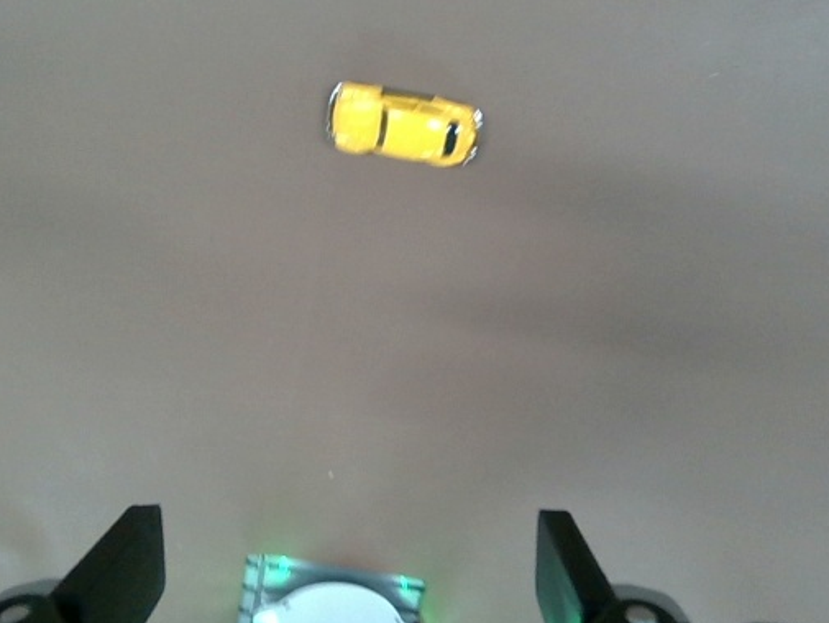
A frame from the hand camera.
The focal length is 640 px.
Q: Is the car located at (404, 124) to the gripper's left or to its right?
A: right
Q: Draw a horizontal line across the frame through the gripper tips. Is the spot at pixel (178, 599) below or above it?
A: below
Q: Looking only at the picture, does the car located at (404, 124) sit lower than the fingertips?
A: no
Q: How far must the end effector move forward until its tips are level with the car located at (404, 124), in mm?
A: 299 mm
